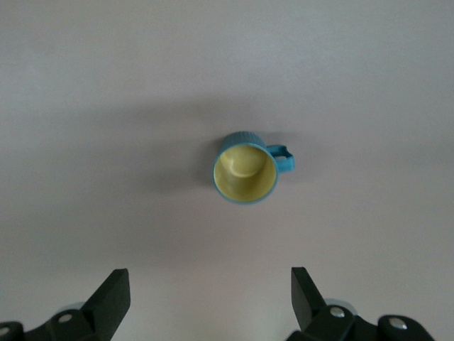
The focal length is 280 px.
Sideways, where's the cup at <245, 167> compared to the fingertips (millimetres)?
Right: 40 millimetres

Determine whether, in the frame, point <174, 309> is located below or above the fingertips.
Below

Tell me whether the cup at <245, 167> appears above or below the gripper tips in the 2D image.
Above

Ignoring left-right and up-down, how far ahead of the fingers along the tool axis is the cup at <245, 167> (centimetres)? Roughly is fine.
28 centimetres

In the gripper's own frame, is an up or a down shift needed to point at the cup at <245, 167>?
Up

